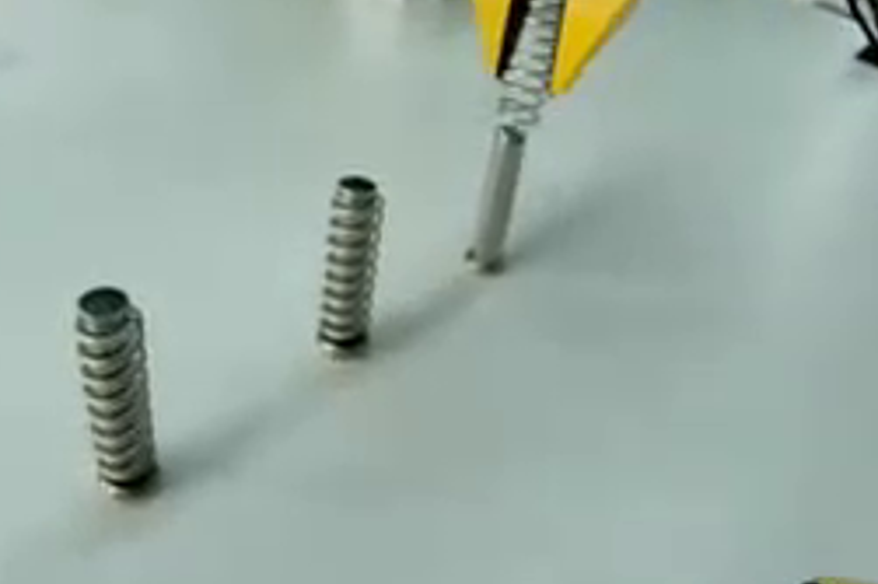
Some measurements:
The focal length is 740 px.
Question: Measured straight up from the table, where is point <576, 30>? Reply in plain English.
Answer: Measured up from the table, point <576, 30> is at 3.9 inches.

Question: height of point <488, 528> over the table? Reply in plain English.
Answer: Measured up from the table, point <488, 528> is at 0.0 inches.

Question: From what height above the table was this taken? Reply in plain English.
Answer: The camera is 5.9 inches above the table.

